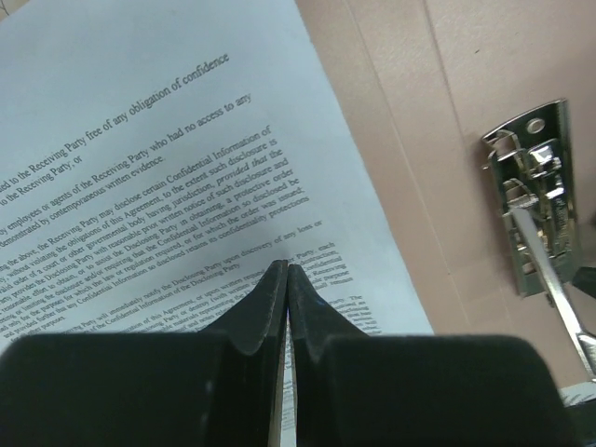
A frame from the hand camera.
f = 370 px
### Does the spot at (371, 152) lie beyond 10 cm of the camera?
yes

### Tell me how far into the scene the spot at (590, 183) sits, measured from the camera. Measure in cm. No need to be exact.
It's roughly 15 cm from the lens.

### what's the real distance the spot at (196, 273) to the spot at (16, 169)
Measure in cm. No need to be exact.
That's roughly 8 cm.

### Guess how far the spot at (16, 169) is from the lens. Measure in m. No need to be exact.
0.13 m from the camera.

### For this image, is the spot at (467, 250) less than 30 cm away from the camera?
yes

